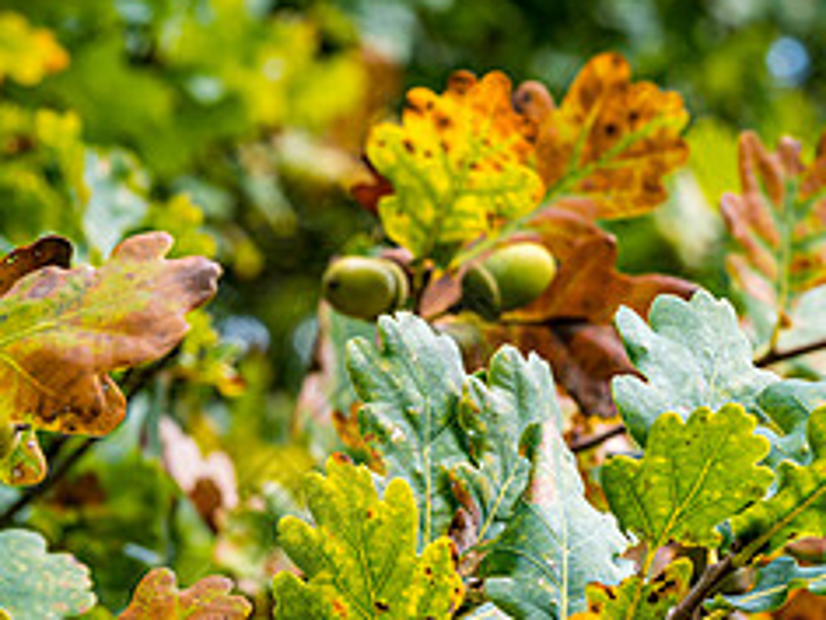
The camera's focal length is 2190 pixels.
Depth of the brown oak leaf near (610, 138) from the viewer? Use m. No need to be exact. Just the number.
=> 0.58
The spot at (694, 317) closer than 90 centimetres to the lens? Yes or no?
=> yes
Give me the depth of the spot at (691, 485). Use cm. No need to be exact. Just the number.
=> 44
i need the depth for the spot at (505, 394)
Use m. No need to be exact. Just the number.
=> 0.48
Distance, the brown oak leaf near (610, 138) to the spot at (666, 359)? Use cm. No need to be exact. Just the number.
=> 13
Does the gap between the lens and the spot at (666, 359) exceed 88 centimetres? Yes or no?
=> no
